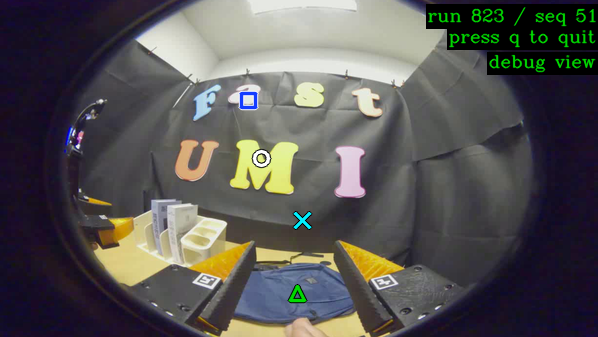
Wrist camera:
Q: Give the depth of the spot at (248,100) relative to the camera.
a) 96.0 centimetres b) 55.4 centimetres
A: a)
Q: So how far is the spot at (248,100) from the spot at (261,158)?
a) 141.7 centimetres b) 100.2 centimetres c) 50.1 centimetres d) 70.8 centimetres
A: c)
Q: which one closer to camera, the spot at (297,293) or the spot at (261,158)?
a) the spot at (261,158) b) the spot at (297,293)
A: b)
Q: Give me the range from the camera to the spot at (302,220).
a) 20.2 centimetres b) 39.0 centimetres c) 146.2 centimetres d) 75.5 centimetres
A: d)
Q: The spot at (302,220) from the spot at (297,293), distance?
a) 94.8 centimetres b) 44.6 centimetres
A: b)
